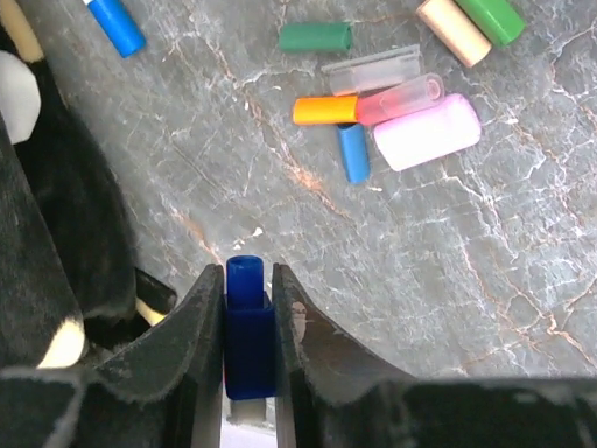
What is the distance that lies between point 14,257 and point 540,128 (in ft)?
0.790

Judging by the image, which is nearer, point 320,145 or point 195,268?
point 320,145

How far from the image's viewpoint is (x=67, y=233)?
0.279 metres

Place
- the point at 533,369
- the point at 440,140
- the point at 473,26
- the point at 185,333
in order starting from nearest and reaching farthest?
the point at 185,333
the point at 473,26
the point at 440,140
the point at 533,369

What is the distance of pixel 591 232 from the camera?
234 millimetres

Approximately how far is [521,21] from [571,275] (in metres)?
0.127

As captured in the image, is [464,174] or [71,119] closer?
[464,174]

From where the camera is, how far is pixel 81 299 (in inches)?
12.17

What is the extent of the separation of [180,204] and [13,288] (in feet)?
0.387

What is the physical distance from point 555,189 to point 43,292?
0.799 feet

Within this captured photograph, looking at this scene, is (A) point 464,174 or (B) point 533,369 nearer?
(A) point 464,174

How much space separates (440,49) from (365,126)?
49 millimetres

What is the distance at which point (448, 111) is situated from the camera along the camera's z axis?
0.205 meters

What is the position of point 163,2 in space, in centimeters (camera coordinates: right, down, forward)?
(-6.6, -10.8, 23.9)

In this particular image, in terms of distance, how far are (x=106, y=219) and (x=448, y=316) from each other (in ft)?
0.710

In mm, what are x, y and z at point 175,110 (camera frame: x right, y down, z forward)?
(-70, -64, 277)

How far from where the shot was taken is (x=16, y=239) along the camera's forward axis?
0.228 metres

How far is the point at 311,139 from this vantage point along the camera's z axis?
0.257 metres

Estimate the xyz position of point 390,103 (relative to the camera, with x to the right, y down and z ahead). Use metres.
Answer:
(0.038, -0.051, 0.216)

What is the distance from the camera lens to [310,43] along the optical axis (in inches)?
8.56

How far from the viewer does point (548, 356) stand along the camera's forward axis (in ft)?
0.947

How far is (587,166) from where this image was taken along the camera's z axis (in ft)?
0.711

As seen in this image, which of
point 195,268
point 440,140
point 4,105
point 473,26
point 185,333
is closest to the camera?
point 185,333
